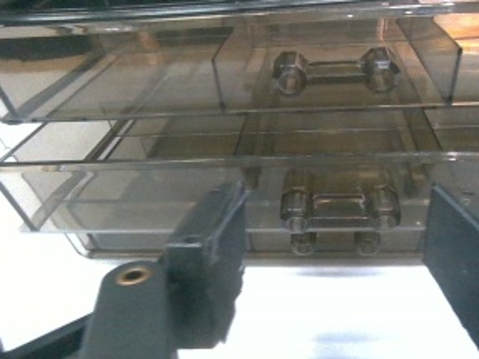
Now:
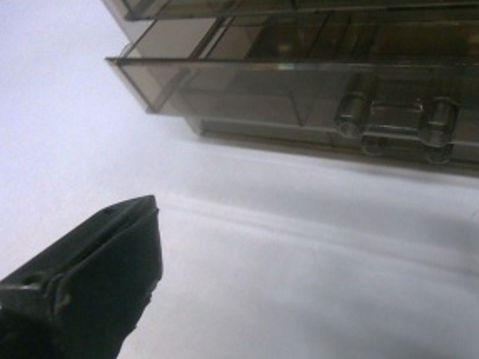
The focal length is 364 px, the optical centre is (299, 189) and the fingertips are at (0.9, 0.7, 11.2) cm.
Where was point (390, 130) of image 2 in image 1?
[338, 221]
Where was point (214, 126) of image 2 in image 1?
[107, 243]
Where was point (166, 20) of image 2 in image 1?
[56, 123]
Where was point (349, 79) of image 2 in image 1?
[286, 175]
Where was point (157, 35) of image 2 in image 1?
[43, 140]
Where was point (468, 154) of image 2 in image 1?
[393, 243]
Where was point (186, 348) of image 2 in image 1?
out of view
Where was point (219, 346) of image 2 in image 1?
out of view
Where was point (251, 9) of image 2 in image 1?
[156, 112]
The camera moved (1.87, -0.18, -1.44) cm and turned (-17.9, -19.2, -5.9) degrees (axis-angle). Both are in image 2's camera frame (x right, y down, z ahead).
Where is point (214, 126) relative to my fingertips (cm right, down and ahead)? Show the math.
Same point in image 1: (107, 243)
Lens distortion: small
Without the rotation = (107, 243) rotated by (17.9, 19.2, 5.9) degrees = (245, 116)
Shift in x = 245 − 214 = 31 px
Pixels from centre = 245 − 299 = -54 px
Depth = (focal length × move right − pixels from centre × move ahead) / shift = (364 × 1.87 − (-54) × (-1.44)) / 31 = (680.68 − 77.76) / 31 = 602.92 / 31 = 19.4 cm
Right of the camera = (x − centre x) × depth / focal length = (214 − 299) × 19.4 / 364 = -4.5 cm
Down from the camera = (y − centre y) × depth / focal length = (126 − 189) × 19.4 / 364 = -3.4 cm
From the fingertips = (right, down, depth) − fingertips = (-4.5, -3.4, 19.4) − (0.9, 0.7, 11.2) = (-5.4, -4.1, 8.2) cm
Between the fingers? no
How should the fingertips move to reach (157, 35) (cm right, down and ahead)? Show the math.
Same point in image 1: (43, 140)
Lens distortion: small
Without the rotation = (43, 140) rotated by (17.9, 19.2, 5.9) degrees = (192, 13)
Shift in x = 192 − 157 = 35 px
Pixels from centre = 192 − 299 = -107 px
Depth = (focal length × move right − pixels from centre × move ahead) / shift = (364 × 1.87 − (-107) × (-1.44)) / 35 = (680.68 − 154.08) / 35 = 526.6 / 35 = 15.0 cm
Right of the camera = (x − centre x) × depth / focal length = (157 − 299) × 15.0 / 364 = -5.9 cm
Down from the camera = (y − centre y) × depth / focal length = (35 − 189) × 15.0 / 364 = -6.3 cm
From the fingertips = (right, down, depth) − fingertips = (-5.9, -6.3, 15.0) − (0.9, 0.7, 11.2) = (-6.8, -7.0, 3.8) cm
Between the fingers? no
